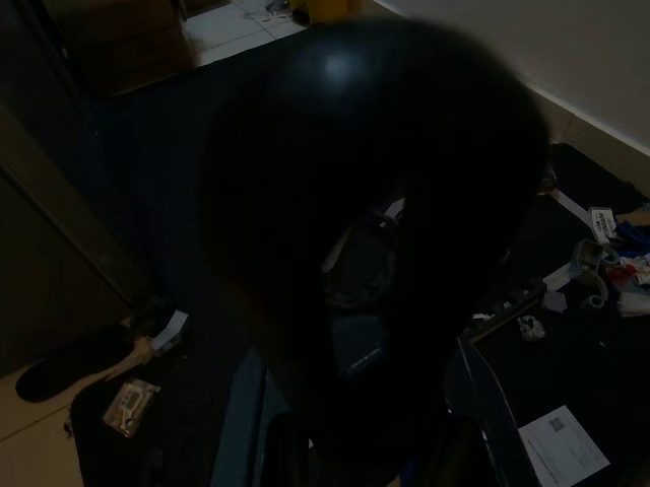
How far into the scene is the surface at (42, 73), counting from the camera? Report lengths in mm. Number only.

806

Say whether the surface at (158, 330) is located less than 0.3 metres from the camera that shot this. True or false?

False

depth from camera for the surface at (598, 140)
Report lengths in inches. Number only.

38.4

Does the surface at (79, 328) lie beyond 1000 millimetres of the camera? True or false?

False

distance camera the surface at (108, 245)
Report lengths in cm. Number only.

71.0

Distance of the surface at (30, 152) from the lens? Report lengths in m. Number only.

0.549

